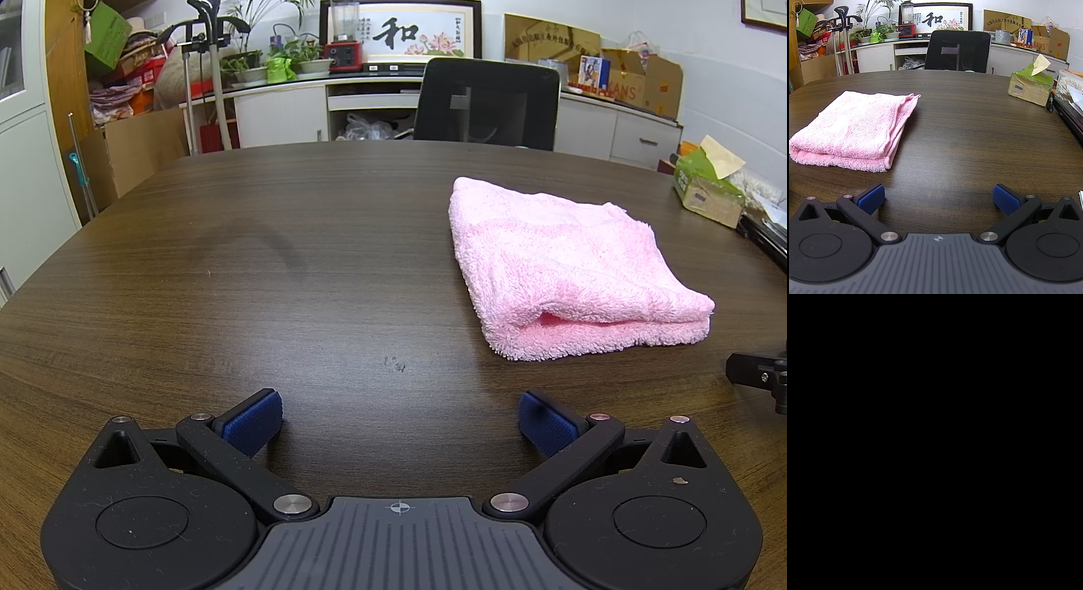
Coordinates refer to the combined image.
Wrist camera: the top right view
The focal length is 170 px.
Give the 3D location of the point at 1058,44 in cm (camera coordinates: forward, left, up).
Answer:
(99.1, -108.0, 92.2)

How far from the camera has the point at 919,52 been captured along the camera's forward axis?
4.234 feet

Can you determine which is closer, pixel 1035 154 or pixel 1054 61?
pixel 1035 154

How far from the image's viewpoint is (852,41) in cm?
133.4

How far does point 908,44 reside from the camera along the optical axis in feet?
4.28

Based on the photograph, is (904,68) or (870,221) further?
(904,68)

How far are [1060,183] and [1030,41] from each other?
1.58 meters

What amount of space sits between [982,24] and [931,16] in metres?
0.55

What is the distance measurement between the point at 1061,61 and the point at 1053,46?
0.15 metres

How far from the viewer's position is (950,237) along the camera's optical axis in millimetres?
57

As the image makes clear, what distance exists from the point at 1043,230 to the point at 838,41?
182.3 cm

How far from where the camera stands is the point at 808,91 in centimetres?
43.8

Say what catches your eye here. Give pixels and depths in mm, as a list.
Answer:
- green tissue box (1031, 86): 303 mm
- towel (855, 131): 189 mm
- black office chair (959, 52): 911 mm

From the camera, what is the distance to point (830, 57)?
4.240 ft

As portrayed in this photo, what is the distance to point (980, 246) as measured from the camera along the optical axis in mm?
51

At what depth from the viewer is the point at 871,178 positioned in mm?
165

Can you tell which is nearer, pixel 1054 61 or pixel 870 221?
pixel 870 221

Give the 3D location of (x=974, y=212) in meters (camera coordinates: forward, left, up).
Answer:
(0.136, -0.033, -0.056)
